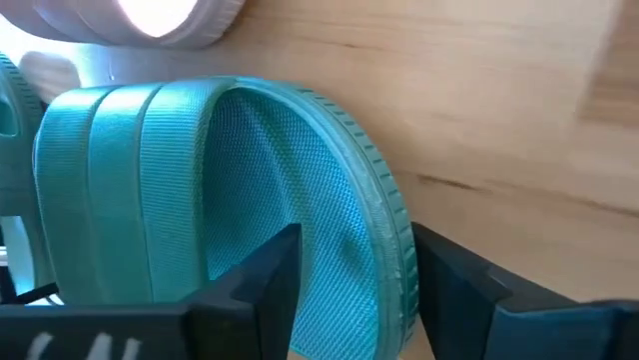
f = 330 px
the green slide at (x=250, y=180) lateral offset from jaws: left 1.6 inches
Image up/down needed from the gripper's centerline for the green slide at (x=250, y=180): up
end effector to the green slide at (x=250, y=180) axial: 0.9 inches
